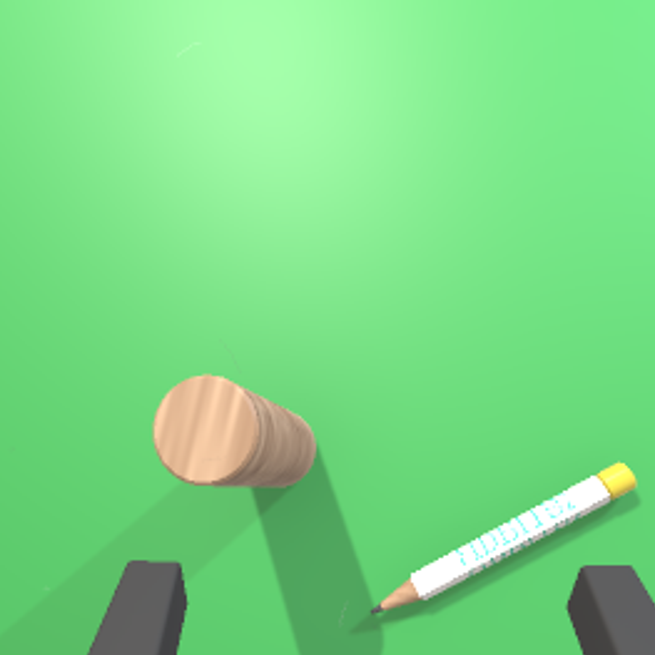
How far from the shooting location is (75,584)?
23.6cm

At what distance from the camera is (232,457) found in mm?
160

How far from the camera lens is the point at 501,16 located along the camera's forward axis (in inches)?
10.22

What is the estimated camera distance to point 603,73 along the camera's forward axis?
0.248 metres

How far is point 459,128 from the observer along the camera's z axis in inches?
9.93

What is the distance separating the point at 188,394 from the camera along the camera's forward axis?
0.545 ft

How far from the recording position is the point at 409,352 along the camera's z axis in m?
0.235

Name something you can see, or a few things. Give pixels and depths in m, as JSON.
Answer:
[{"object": "pencil", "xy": [514, 536], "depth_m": 0.205}, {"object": "cylinder", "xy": [230, 437], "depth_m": 0.161}]

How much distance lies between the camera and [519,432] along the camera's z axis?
0.222 m
